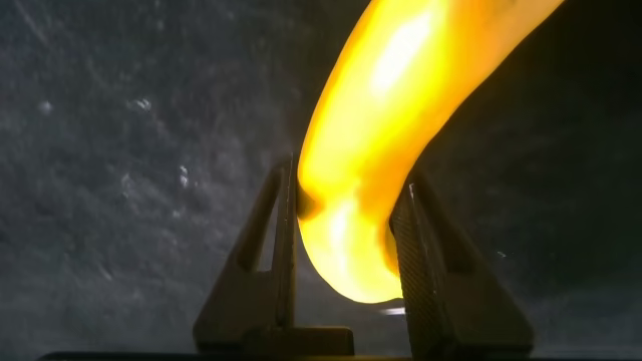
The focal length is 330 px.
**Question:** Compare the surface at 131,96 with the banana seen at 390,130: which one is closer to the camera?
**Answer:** The banana seen at 390,130

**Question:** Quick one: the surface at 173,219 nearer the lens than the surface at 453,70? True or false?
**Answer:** False

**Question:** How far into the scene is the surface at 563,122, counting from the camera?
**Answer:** 11.5 cm

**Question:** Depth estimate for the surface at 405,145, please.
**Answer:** 9.7 cm

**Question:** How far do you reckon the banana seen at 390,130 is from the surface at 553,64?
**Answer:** 6.0 cm

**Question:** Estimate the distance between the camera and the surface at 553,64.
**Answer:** 10.3 cm

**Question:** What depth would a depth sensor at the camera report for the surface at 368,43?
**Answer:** 8.3 cm

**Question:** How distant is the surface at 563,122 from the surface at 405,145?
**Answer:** 6.5 cm

